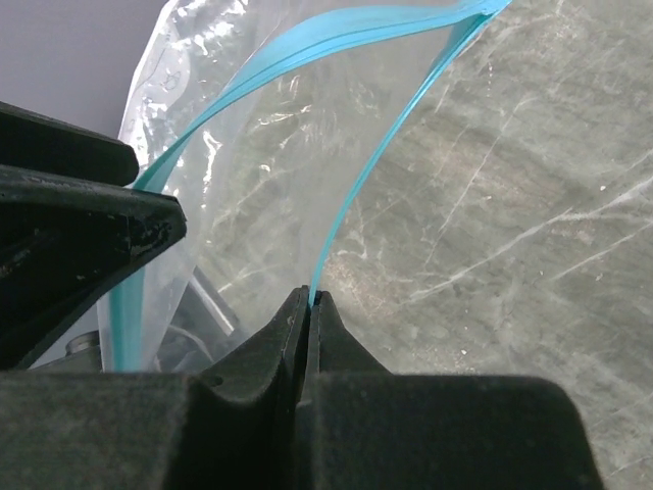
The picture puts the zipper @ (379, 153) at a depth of 31.1cm.
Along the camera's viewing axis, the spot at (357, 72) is 33.2cm out.
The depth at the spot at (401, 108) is 31.4cm.
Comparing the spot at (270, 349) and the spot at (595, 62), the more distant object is the spot at (595, 62).
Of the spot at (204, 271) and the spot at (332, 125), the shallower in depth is the spot at (332, 125).
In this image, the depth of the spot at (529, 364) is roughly 26.2cm.
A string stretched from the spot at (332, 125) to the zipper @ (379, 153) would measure 5.3cm.
